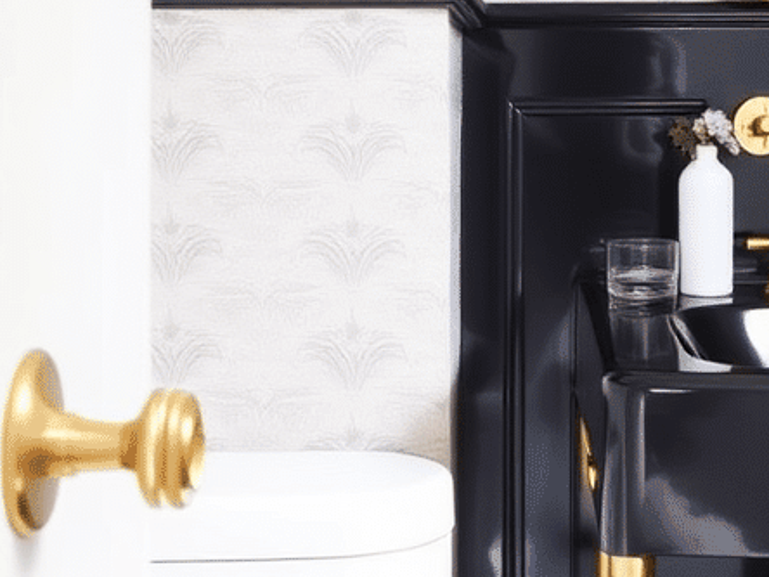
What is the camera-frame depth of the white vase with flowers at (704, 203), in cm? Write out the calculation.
Edge pixels: (703, 112), (714, 298)
True span across the line of sight ≈ 21.5 cm
Span in pixels = √((714 - 703)² + (298 - 112)²) = 186 px
Focal length ≈ 1780 px
Distance = focal length × true span / span in pixels = 1780 × 21.5 / 186 = 205.8 cm
